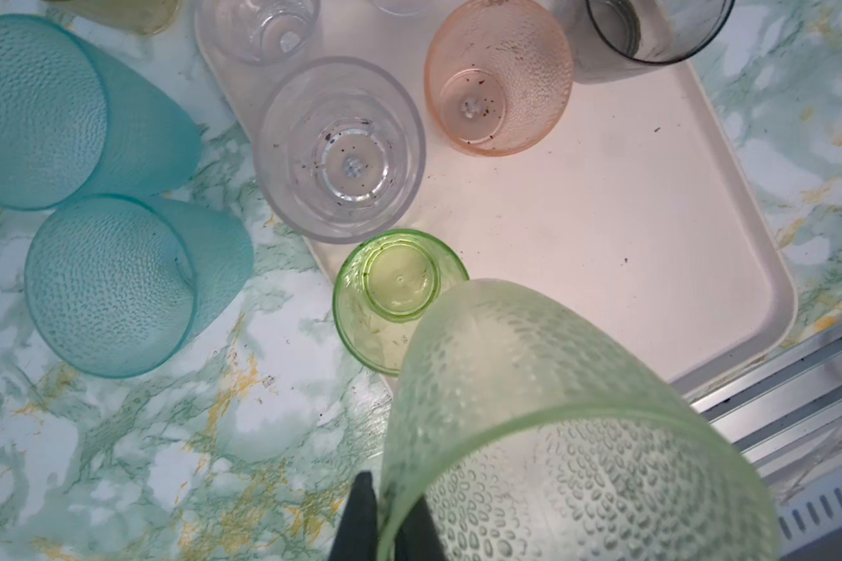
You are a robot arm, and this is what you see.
### To turn away from the tray @ (618, 219), should the wrist camera pan left or right?
left

### Gripper yanks the amber tumbler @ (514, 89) sideways, camera view: which way does it go, right or left?
left

### Pushed sideways the long way to the frame's border, which border does the tray @ (618, 219) hit, right or left?
left

### With a left-right mirroring error, which side of the gripper would the amber tumbler show up on in the camera image, left or right?
left

